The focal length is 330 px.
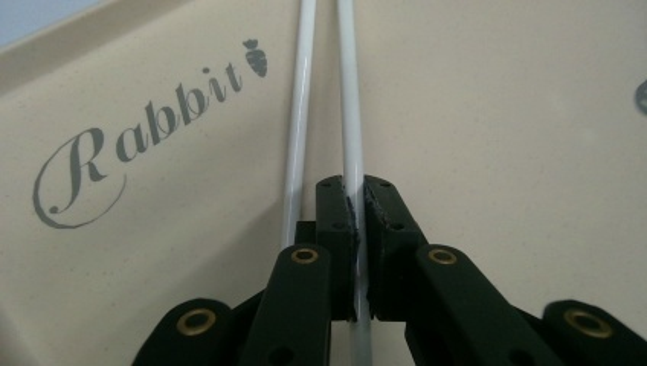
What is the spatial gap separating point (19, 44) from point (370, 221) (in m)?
0.144

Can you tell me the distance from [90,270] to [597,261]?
0.189 metres

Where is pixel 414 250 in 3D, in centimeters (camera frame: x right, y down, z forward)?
(2.0, 1.5, 7.3)

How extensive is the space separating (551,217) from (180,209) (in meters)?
0.147

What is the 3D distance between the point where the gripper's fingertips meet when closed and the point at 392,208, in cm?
3.1

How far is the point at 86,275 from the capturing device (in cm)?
10.9

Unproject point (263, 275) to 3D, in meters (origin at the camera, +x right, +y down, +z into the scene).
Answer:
(-0.021, 0.032, 0.115)

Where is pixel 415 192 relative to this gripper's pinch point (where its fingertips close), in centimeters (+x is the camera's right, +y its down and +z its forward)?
(2.7, -0.4, 1.9)

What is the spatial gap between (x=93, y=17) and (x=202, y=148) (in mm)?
70

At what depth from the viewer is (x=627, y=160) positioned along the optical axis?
0.151 meters

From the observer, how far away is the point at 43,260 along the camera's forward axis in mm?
109

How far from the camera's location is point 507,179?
0.460 ft

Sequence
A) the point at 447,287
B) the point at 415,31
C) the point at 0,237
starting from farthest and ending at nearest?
the point at 415,31
the point at 0,237
the point at 447,287

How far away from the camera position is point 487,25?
0.171 metres

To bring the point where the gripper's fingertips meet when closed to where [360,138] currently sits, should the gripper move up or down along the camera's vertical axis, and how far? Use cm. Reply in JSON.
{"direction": "up", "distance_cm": 2.3}

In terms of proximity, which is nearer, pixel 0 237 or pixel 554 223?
pixel 0 237

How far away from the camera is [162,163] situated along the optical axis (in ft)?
0.411

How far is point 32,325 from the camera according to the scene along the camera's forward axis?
0.102 metres

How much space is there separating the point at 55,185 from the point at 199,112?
0.187ft

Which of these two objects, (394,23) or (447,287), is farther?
(394,23)

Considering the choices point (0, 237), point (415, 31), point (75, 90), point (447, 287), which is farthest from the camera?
point (415, 31)

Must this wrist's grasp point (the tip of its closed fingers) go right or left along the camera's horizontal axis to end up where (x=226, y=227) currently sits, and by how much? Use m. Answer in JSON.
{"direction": "left", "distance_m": 0.045}

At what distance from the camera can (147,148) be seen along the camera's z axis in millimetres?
127

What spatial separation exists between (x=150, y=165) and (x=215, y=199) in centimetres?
2.8

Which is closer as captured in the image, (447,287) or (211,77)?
(447,287)

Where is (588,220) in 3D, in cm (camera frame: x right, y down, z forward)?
(11.1, 1.6, 13.8)

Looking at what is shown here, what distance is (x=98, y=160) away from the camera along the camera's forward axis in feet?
0.403
